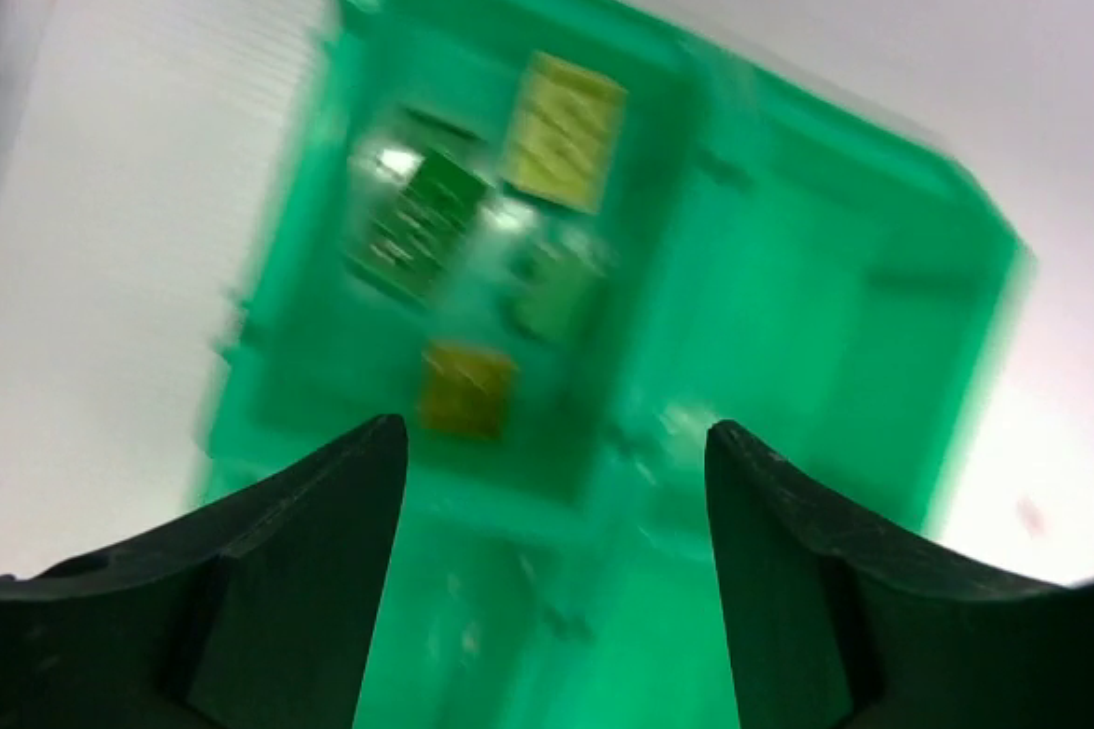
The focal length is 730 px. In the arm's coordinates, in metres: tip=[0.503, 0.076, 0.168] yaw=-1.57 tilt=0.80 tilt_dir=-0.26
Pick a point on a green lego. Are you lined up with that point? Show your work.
Green lego: at (418, 228)
Going straight down, the gripper lands at: (479, 360)
Gap right in the image: about -0.021 m
Gap up in the image: about 0.046 m
Image right, in the arm's axes = (cos(yaw), sin(yaw)) = (cos(-1.57), sin(-1.57)) = (0.001, -1.000)
Image up, in the arm's axes = (-sin(yaw), cos(yaw)) = (1.000, 0.001)
Move = gap right * image right + gap up * image up = -0.021 * (0.001, -1.000) + 0.046 * (1.000, 0.001) = (0.046, 0.021) m
Target = tip + move = (0.503, 0.076) + (0.046, 0.021) = (0.549, 0.097) m
Length of the move = sqrt(0.046^2 + 0.021^2) = 0.051 m
Lined up (within 0.02 m)? 0.051 >= 0.02, so no
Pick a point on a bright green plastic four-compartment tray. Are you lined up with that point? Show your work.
Bright green plastic four-compartment tray: at (806, 284)
Going straight down, the gripper lands at: (479, 360)
Gap right in the image: about 0.145 m
Gap up in the image: about 0.027 m
Image right, in the arm's axes = (cos(yaw), sin(yaw)) = (cos(-1.57), sin(-1.57)) = (0.001, -1.000)
Image up, in the arm's axes = (-sin(yaw), cos(yaw)) = (1.000, 0.001)
Move = gap right * image right + gap up * image up = 0.145 * (0.001, -1.000) + 0.027 * (1.000, 0.001) = (0.027, -0.145) m
Target = tip + move = (0.503, 0.076) + (0.027, -0.145) = (0.530, -0.069) m
Length of the move = sqrt(0.027^2 + (-0.145)^2) = 0.147 m
Lined up (within 0.02 m)? 0.147 >= 0.02, so no
